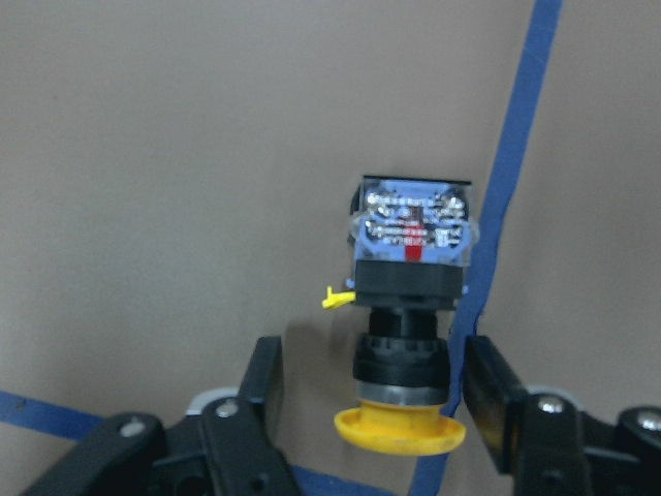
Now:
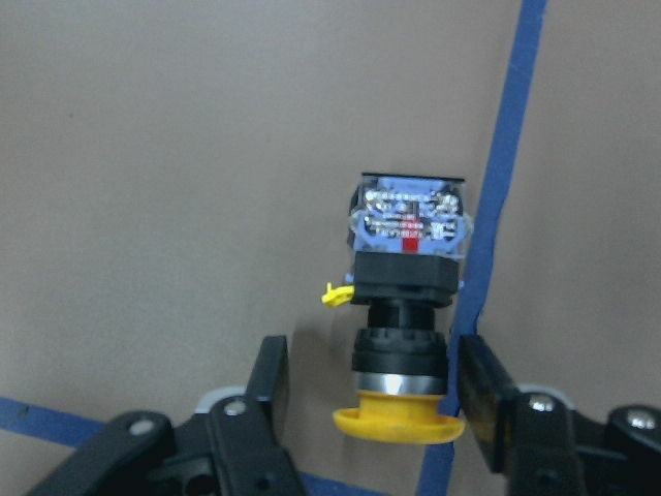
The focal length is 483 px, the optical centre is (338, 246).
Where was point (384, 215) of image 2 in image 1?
[386, 221]
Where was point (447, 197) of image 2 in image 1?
[452, 201]
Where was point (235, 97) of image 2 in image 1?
[231, 80]
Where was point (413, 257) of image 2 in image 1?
[416, 266]
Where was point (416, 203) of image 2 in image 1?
[420, 208]
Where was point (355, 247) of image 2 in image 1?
[356, 253]
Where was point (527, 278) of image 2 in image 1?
[530, 278]
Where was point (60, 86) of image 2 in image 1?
[42, 64]
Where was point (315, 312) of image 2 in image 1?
[314, 311]
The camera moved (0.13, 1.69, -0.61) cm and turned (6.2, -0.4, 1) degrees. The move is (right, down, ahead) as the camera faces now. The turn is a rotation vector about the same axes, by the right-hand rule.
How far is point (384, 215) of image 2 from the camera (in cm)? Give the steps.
In image 1: (386, 221)
Lens distortion: small
Without the rotation = (386, 221) rotated by (-6.2, 0.4, -1) degrees = (389, 272)
Disparity in y = 272 - 215 = 57 px
Pixels from centre = 272 - 246 = 26 px
Depth = (focal length * move down - pixels from centre * move ahead) / disparity = (483 * 1.69 - 26 * (-0.61)) / 57 = (816.27 - (-15.86)) / 57 = 832.13 / 57 = 14.6 cm
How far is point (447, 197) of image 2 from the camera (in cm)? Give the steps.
In image 1: (452, 201)
Lens distortion: small
Without the rotation = (452, 201) rotated by (-6.2, 0.4, -1) degrees = (455, 251)
Disparity in y = 251 - 197 = 54 px
Pixels from centre = 251 - 246 = 5 px
Depth = (focal length * move down - pixels from centre * move ahead) / disparity = (483 * 1.69 - 5 * (-0.61)) / 54 = (816.27 - (-3.05)) / 54 = 819.32 / 54 = 15.2 cm
